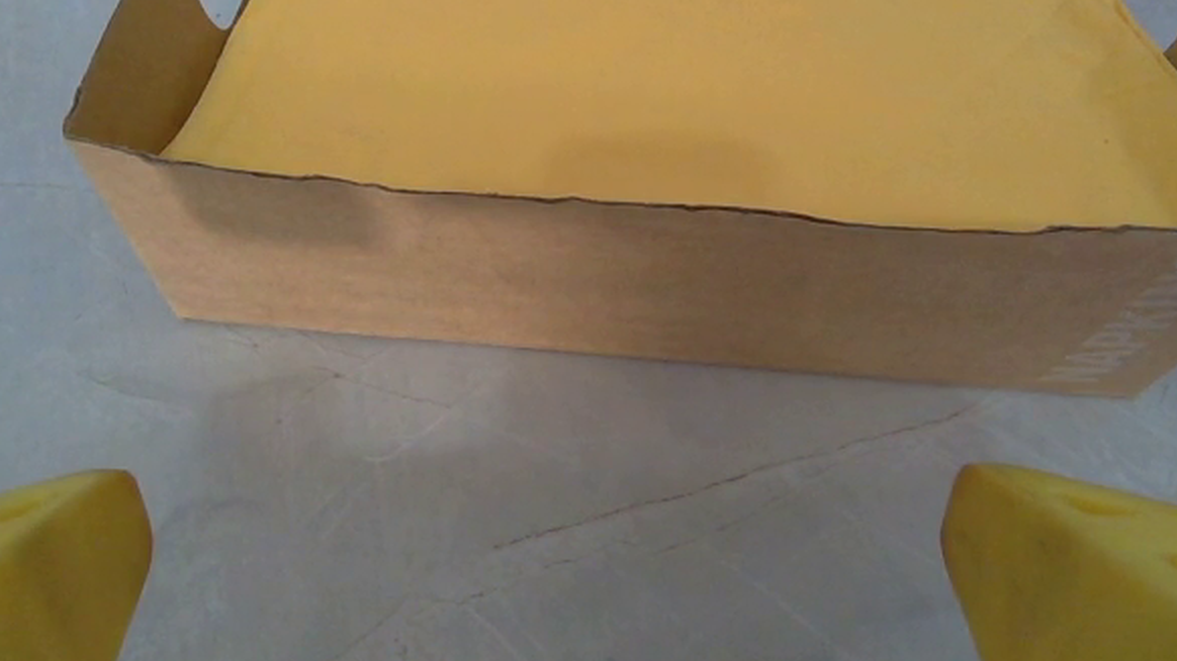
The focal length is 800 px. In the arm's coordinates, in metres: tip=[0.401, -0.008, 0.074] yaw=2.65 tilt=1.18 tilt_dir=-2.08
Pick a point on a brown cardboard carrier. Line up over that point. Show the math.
Brown cardboard carrier: at (1062, 310)
Spot straight below the gripper: (529, 635)
Error right in the image ≈ 0.092 m
Error up in the image ≈ 0.044 m
Image right, in the arm's axes = (cos(yaw), sin(yaw)) = (cos(2.65), sin(2.65)) = (-0.882, 0.472)
Image up, in the arm's axes = (-sin(yaw), cos(yaw)) = (-0.472, -0.882)
Move = error right * image right + error up * image up = 0.092 * (-0.882, 0.472) + 0.044 * (-0.472, -0.882) = (-0.102, 0.005) m
Goal = tip + move = (0.401, -0.008) + (-0.102, 0.005) = (0.299, -0.003) m
Distance to move = sqrt((-0.102)^2 + 0.005^2) = 0.102 m
Lined up before the move (within 0.02 m)? 0.102 >= 0.02, so no
